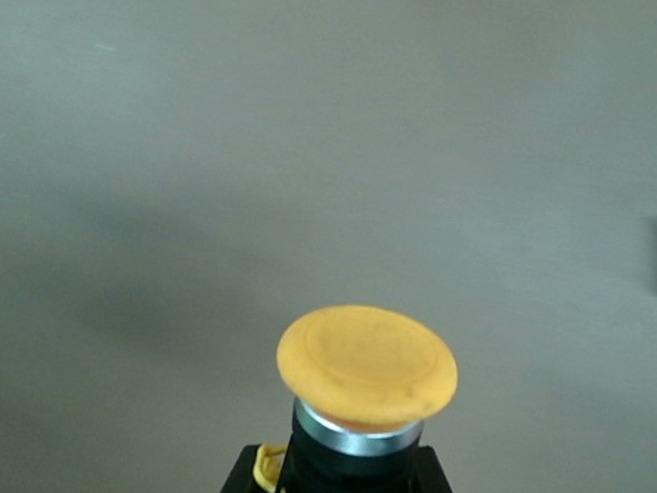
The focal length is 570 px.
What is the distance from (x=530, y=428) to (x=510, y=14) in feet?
0.863

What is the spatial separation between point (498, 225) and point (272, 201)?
142 mm

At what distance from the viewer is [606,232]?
13.74 inches

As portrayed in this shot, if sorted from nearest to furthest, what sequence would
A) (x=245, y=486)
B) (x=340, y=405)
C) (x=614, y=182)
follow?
1. (x=340, y=405)
2. (x=245, y=486)
3. (x=614, y=182)

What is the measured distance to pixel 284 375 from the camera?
0.409 ft

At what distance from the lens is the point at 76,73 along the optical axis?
0.361m

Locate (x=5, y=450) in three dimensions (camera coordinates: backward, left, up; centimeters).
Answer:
(-37.6, 20.5, -13.1)

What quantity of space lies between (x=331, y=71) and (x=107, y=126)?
0.461ft

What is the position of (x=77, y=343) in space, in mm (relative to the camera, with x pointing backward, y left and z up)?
(-370, 157, -61)

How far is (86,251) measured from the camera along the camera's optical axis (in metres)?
0.367

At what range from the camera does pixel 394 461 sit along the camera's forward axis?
12.1cm

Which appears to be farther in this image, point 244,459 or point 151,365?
point 151,365

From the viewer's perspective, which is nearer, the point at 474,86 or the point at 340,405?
the point at 340,405

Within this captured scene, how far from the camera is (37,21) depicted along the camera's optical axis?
360mm

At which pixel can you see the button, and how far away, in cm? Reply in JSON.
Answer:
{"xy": [363, 368], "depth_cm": 12.1}

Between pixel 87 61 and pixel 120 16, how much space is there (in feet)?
0.108

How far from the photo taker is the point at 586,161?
1.141 ft

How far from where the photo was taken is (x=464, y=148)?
0.352 m
